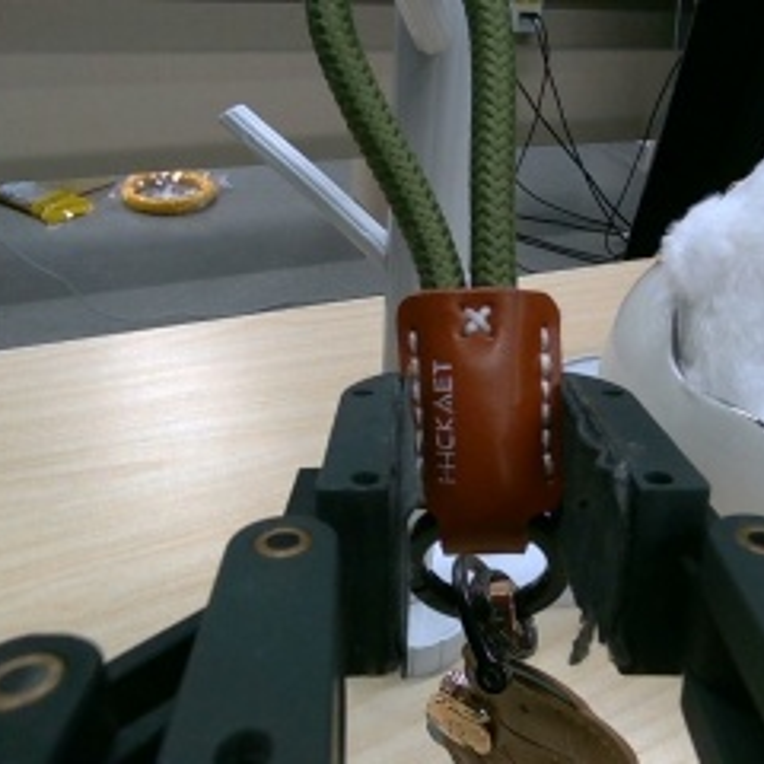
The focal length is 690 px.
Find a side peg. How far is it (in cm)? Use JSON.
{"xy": [300, 170], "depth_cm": 16.4}
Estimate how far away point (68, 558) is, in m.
0.251
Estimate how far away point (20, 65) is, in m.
1.190
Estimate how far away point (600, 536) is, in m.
0.084
